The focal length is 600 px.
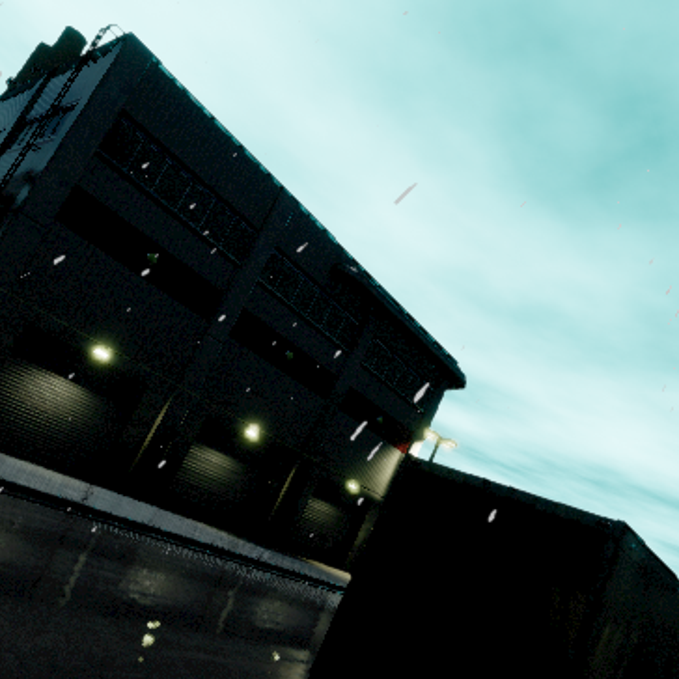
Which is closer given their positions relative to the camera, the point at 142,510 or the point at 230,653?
the point at 230,653

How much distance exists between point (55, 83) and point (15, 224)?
33.3ft

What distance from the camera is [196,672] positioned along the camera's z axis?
29.0 ft

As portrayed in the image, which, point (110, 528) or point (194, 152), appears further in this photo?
point (194, 152)

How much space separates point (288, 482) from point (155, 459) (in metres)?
7.45

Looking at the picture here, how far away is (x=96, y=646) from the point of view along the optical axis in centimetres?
829

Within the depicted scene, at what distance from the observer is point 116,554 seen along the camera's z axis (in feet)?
47.6

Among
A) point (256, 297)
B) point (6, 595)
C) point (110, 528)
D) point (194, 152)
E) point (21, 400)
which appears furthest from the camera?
point (256, 297)

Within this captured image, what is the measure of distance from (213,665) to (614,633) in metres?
6.74

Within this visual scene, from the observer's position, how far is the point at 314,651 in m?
13.1

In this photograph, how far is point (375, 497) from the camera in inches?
1378

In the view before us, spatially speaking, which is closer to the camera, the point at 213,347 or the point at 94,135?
the point at 94,135

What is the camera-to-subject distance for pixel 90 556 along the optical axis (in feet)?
43.4

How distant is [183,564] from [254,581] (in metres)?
3.21

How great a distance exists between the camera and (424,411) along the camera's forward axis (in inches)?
1464

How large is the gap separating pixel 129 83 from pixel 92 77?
2260 millimetres

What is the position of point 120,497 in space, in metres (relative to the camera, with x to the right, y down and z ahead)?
(-8.41, 6.26, 23.32)

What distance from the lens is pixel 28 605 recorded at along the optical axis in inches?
347

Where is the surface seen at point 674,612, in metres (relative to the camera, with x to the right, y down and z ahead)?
(4.32, 3.54, 7.01)

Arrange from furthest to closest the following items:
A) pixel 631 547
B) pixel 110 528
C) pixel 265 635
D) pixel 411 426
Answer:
pixel 411 426 > pixel 110 528 > pixel 265 635 > pixel 631 547

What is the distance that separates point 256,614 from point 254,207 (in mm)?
18035

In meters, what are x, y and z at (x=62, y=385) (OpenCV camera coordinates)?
(-10.12, 1.88, 22.90)

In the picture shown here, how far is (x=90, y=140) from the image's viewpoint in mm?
22388
